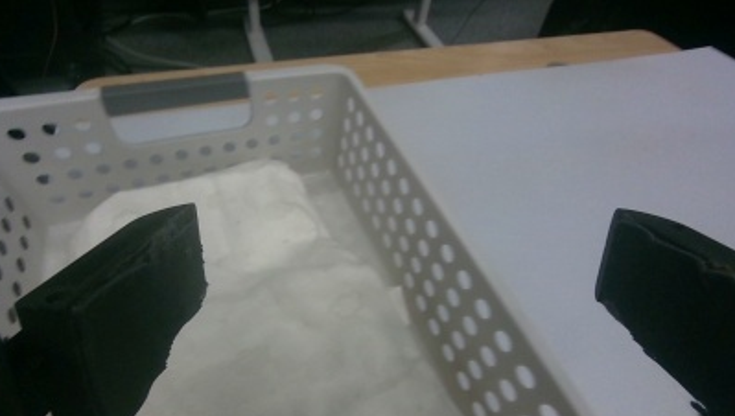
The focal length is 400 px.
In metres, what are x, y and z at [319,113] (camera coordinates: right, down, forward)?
(-0.033, -0.064, 0.270)

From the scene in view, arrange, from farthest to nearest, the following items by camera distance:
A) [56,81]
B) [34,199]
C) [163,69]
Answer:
[163,69] → [56,81] → [34,199]

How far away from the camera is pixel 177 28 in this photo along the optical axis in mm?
1617

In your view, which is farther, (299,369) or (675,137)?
(675,137)

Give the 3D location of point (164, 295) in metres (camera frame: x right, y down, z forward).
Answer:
(-0.037, 0.016, 0.072)

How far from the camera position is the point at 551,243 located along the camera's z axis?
0.29m

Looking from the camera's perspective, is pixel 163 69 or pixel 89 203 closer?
pixel 89 203

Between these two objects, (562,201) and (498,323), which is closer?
(498,323)

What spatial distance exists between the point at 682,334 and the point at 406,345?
14.4cm

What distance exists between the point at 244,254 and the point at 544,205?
9.09 inches

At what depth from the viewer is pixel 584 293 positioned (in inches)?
10.51

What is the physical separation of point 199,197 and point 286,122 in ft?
0.24

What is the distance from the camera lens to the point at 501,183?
12.94 inches

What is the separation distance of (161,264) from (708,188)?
17.69 inches

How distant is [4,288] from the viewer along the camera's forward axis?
188 mm

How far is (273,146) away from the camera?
10.78 inches

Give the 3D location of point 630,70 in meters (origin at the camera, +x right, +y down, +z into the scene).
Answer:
(0.329, -0.171, 0.498)

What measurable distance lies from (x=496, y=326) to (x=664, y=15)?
1.29 meters

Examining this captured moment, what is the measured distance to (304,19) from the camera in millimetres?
1778

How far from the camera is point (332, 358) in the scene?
195 millimetres

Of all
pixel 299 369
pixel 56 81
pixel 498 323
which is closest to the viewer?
pixel 498 323

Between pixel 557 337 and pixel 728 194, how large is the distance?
0.25 metres

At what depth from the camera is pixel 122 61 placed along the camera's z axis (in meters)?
1.42
